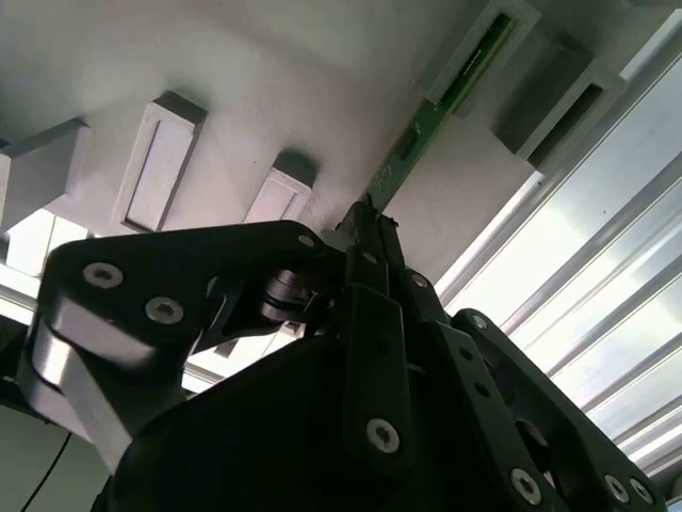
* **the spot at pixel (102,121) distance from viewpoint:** 16.0 cm
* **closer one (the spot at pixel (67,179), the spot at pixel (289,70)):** the spot at pixel (289,70)
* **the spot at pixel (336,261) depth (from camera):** 12.3 cm
